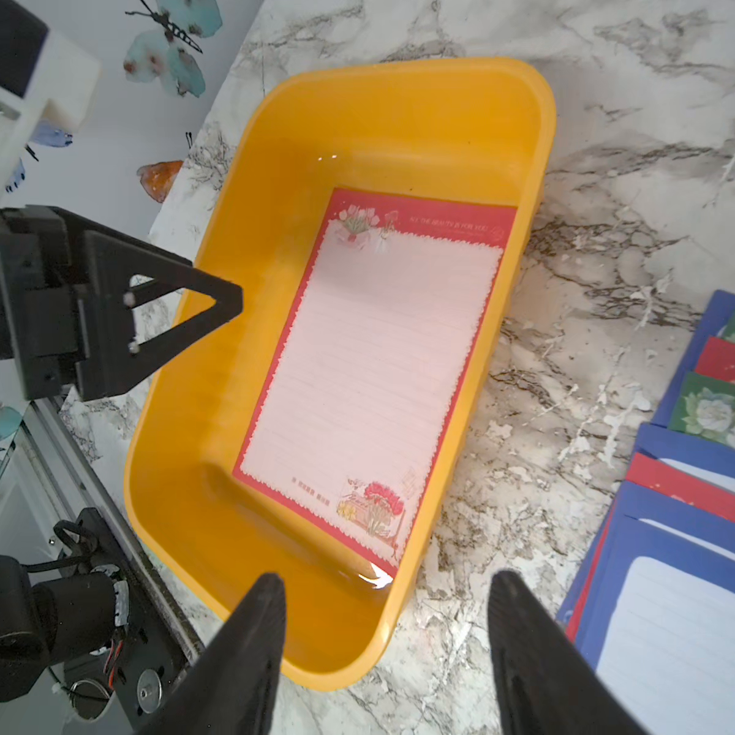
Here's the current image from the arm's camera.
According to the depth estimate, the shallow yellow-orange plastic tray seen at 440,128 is 29.9 cm from the camera.
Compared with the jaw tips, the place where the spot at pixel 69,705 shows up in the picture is lower.
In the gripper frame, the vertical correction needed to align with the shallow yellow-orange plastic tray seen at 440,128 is 9.7 cm up.
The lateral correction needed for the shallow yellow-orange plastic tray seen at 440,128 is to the right.
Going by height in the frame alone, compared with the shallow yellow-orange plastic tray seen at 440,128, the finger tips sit lower.
